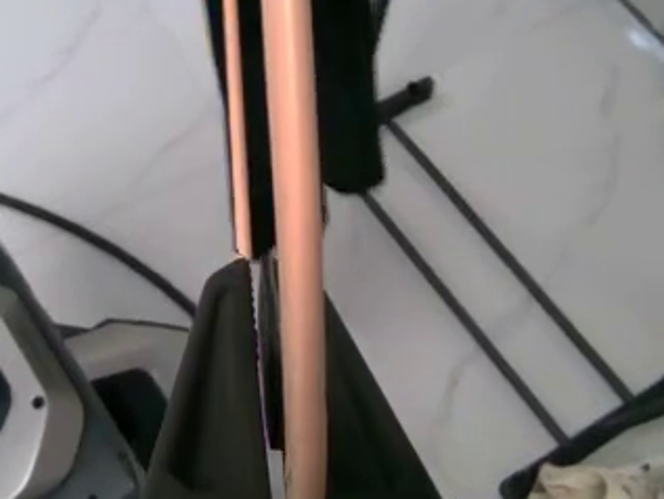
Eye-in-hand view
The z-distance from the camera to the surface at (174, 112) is 139 centimetres.
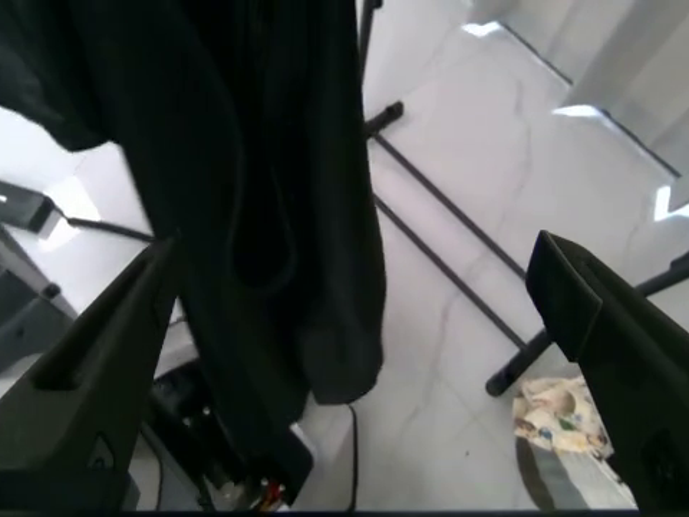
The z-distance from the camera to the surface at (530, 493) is 98 centimetres.
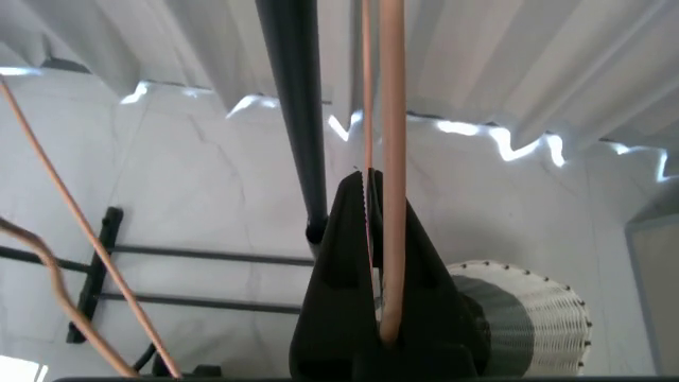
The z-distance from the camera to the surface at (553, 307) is 68 centimetres.
